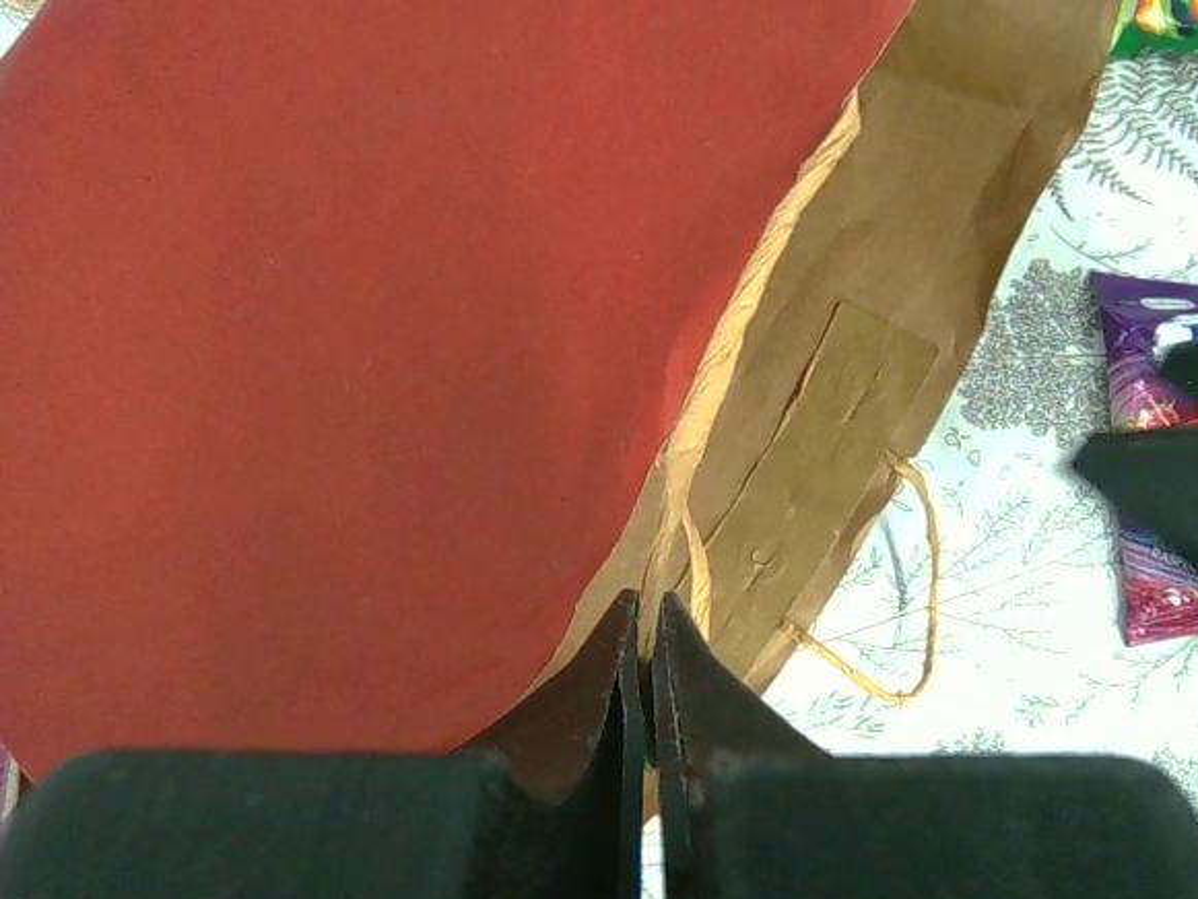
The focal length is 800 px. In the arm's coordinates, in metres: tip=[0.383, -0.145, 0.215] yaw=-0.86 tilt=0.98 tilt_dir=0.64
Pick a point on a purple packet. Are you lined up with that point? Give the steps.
Purple packet: pixel (1151, 318)
Where the gripper would land if lowered vertically: (602, 597)
Gap right in the picture ≈ 0.250 m
Gap up in the picture ≈ 0.126 m
Picture right, in the arm's axes = (cos(yaw), sin(yaw)) = (cos(-0.86), sin(-0.86)) = (0.652, -0.758)
Picture up, in the arm's axes = (-sin(yaw), cos(yaw)) = (0.758, 0.652)
Move = gap right × picture right + gap up × picture up = 0.250 × (0.652, -0.758) + 0.126 × (0.758, 0.652) = (0.259, -0.107) m
Goal = tip + move = (0.383, -0.145) + (0.259, -0.107) = (0.642, -0.252) m
Length of the move = √(0.259² + (-0.107)²) = 0.280 m
Lined up (within 0.02 m)? 0.280 ≥ 0.02, so no
